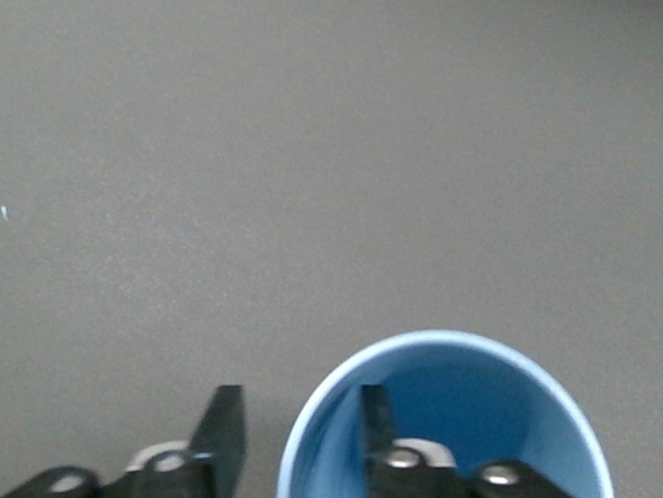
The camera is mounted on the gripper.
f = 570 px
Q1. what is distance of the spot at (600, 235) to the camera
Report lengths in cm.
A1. Estimated at 27.8 cm.

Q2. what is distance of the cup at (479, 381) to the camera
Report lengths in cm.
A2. Estimated at 19.2 cm.

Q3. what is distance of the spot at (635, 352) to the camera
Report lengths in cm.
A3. Estimated at 25.4 cm.

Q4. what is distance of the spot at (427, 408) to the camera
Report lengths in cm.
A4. Estimated at 20.2 cm.

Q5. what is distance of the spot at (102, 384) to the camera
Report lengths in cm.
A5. Estimated at 25.3 cm.

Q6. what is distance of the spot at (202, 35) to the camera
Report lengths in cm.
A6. Estimated at 33.7 cm.

